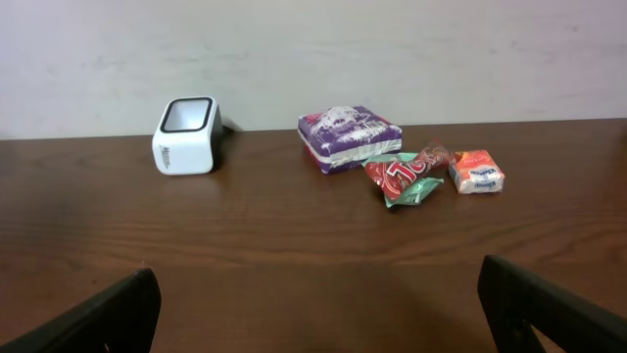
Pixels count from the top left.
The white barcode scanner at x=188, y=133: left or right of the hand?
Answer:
Left for the white barcode scanner at x=188, y=133.
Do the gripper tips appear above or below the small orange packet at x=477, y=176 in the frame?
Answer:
In the frame, the gripper tips are below the small orange packet at x=477, y=176.
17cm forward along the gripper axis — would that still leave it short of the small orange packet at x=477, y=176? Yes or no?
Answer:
yes
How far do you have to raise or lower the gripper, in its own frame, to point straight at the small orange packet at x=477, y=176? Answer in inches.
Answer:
It's 3.7in down.
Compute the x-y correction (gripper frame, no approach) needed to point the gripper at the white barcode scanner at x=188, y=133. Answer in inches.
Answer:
It's 7.2in left and 2.7in down.
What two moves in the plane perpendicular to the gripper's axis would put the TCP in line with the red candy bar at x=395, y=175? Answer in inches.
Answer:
It's 3.6in right and 2.9in down.
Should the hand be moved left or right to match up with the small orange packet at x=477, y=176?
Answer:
Right, as far as I can tell.
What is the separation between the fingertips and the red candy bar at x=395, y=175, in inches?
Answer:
It's 10.7in.
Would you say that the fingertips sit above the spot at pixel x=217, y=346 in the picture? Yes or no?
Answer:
Yes.
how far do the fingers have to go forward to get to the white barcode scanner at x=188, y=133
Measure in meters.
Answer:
Roughly 0.380m.
